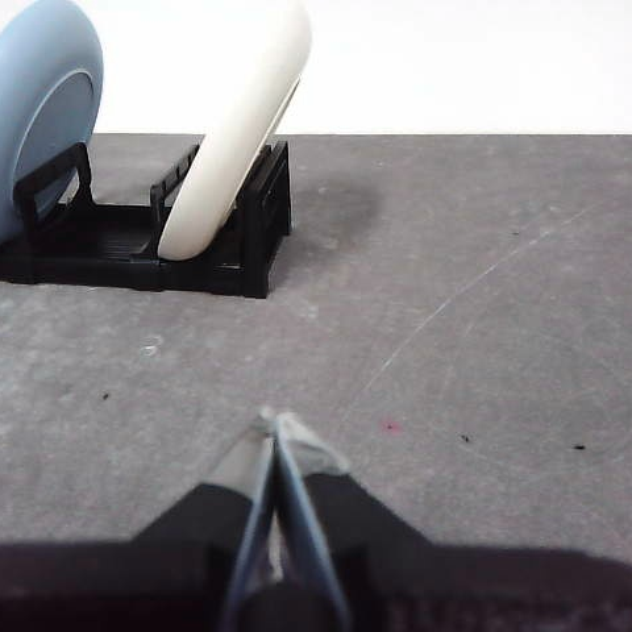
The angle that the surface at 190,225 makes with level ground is 56°.
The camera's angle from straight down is 57°.
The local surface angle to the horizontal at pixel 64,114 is 61°.
